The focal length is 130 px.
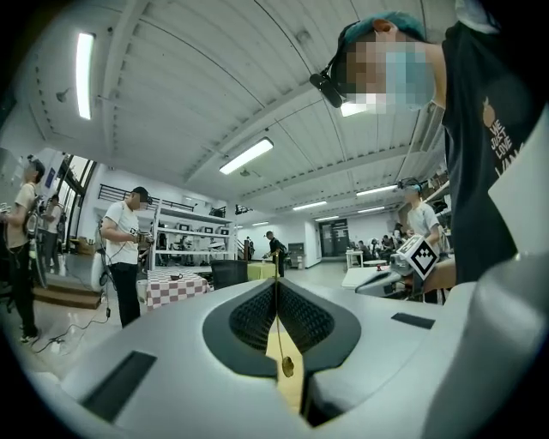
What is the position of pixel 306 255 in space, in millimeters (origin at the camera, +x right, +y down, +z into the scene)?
(1422, 1809, 5641)

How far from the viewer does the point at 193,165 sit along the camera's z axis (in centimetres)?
260.9

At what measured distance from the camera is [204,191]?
3.518 m

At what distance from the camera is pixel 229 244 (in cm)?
374.0

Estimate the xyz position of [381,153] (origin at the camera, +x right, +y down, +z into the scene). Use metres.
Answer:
(2.342, -1.403, 2.214)

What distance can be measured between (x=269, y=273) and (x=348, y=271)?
2.414m

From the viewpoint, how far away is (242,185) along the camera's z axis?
12.557 ft

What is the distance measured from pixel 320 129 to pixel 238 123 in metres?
1.337

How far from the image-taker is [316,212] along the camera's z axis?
20.003ft

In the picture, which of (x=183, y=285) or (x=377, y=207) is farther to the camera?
(x=377, y=207)

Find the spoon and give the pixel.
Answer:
(287, 366)

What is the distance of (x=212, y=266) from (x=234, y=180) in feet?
8.514

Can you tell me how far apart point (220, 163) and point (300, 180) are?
2014mm

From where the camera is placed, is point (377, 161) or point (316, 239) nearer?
point (377, 161)

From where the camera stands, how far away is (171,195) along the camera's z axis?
6490 millimetres

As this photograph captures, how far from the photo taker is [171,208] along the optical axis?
2210 millimetres

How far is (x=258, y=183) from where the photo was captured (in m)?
3.703

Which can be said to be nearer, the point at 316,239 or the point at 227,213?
the point at 227,213
